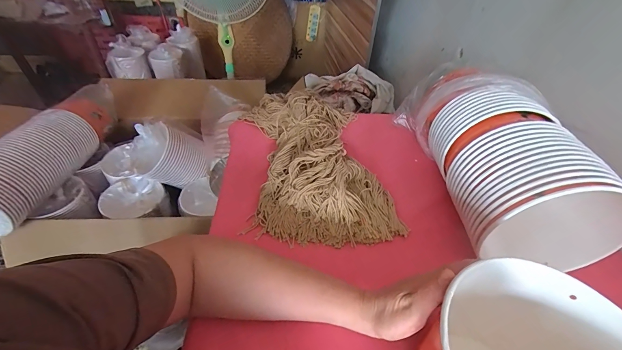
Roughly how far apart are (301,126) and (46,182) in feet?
2.406

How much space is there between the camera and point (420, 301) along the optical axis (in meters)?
0.260

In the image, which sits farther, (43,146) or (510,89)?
(43,146)

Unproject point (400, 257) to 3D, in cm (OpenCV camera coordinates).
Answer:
(12.3, 11.3, 41.1)

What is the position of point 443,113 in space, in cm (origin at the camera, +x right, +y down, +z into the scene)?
(21.2, -9.8, 47.9)

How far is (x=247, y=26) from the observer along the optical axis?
6.744ft

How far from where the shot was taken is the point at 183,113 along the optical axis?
3.810 ft

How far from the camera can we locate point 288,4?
2142mm

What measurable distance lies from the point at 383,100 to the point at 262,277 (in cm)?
91.3

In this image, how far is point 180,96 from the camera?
1.134 metres

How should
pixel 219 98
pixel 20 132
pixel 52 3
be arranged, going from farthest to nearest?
1. pixel 52 3
2. pixel 219 98
3. pixel 20 132

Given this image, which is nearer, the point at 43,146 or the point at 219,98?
the point at 43,146

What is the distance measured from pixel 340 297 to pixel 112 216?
77.9cm

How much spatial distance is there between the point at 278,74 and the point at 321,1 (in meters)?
0.598

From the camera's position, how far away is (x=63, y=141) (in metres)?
0.833

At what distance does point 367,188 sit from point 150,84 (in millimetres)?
1072

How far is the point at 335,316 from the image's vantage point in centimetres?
30.1

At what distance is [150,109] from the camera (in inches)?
44.90

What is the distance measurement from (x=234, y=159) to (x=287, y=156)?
0.108 meters

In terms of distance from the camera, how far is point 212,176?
0.760 m

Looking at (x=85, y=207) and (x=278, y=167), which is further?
(x=85, y=207)

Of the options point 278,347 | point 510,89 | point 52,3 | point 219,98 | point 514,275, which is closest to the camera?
point 514,275

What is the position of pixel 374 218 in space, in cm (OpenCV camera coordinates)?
(9.2, 6.2, 43.1)
